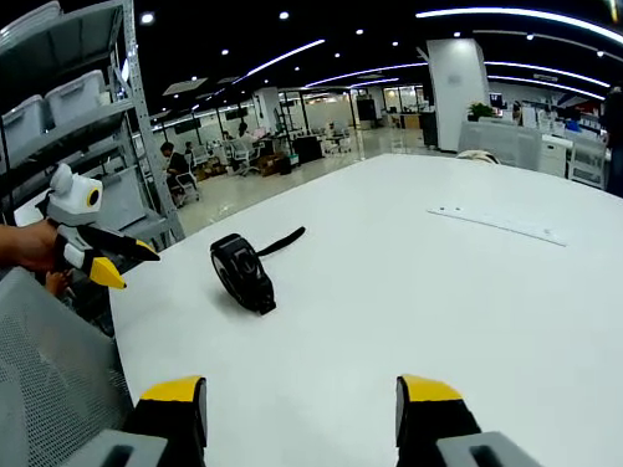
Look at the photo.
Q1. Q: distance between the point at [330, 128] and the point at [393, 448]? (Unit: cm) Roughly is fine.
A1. 602

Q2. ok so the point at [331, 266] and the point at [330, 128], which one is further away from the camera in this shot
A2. point at [330, 128]

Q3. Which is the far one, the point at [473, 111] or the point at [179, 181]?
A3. point at [179, 181]

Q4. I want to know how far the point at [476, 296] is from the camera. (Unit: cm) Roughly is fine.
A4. 26

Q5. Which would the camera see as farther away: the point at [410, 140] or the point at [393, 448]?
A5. point at [410, 140]

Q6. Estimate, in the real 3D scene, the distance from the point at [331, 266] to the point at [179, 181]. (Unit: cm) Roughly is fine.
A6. 457

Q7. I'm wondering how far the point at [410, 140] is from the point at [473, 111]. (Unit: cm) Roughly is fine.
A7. 248

